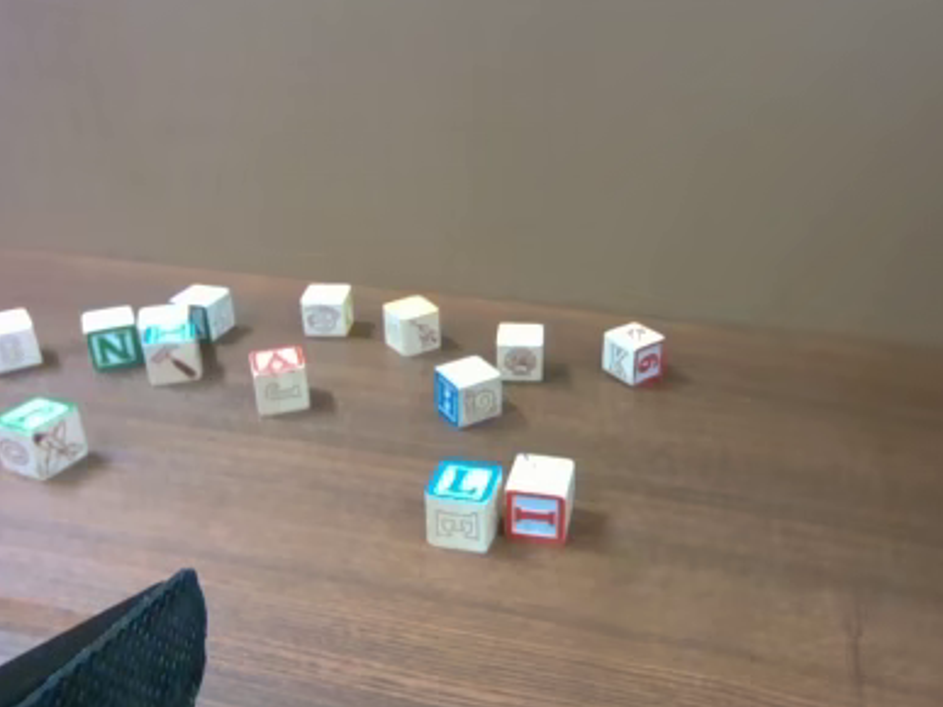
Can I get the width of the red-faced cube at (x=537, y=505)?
32 millimeters
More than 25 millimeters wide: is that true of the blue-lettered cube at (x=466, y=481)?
yes
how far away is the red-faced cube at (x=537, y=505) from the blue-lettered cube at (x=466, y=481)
36 millimeters
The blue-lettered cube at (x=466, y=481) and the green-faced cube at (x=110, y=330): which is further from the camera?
the green-faced cube
